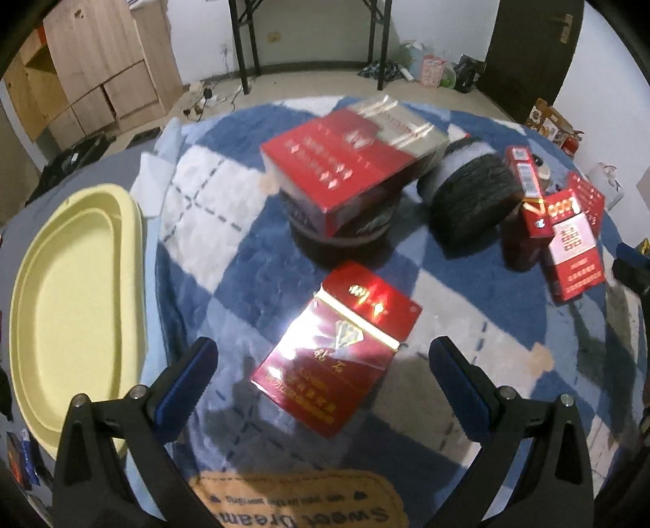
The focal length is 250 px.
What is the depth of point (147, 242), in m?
0.148
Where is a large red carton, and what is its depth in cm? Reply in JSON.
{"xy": [345, 162], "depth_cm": 10.1}
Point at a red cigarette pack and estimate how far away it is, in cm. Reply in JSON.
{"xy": [336, 353], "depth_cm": 11.5}
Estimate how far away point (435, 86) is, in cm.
122.9
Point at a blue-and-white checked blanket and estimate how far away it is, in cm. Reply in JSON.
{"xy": [228, 252], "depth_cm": 16.3}
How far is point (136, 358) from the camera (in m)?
0.106
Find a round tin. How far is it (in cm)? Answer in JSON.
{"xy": [341, 231], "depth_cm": 11.2}
